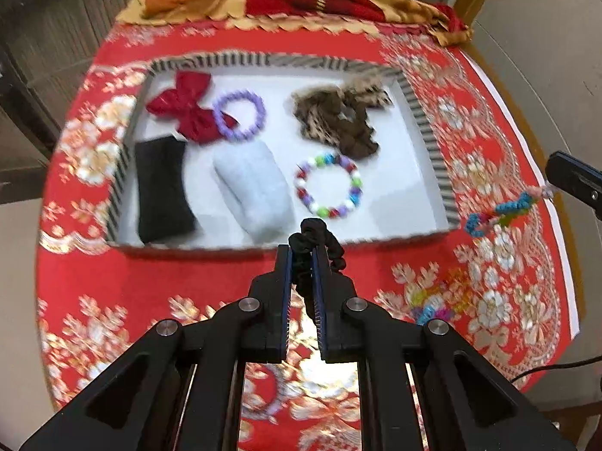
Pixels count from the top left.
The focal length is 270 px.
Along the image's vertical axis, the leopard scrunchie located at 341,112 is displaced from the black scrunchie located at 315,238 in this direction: up.
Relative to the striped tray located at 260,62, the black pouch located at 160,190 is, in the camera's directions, 69mm to the left, 157mm down and 93mm back.
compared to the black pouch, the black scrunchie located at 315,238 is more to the right in this shot.
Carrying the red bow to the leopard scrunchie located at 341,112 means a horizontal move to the right in the frame.
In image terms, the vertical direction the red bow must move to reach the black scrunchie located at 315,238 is down.
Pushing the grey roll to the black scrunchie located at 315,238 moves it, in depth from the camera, closer
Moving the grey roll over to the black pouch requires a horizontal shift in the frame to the left.
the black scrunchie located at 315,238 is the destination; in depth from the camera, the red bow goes closer
